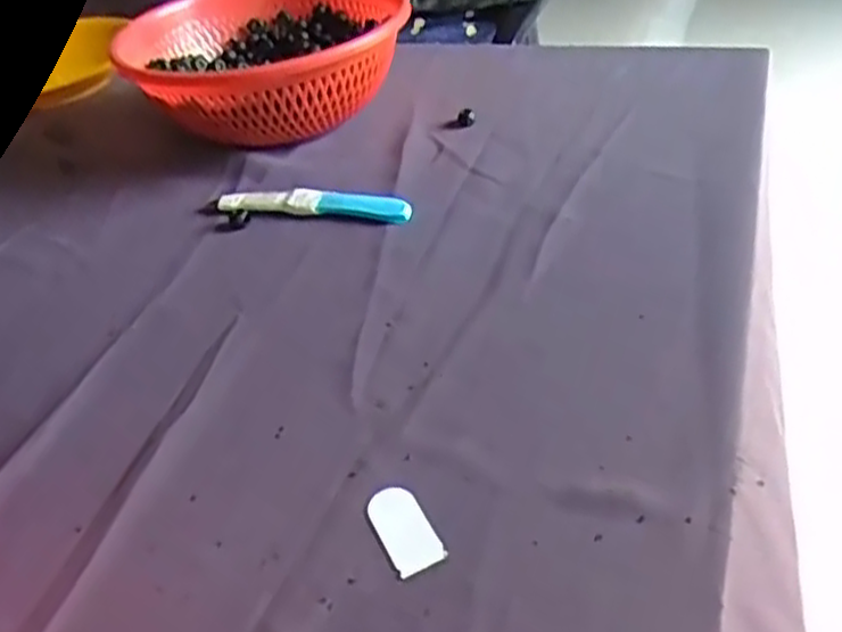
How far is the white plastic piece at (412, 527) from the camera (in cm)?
39.4
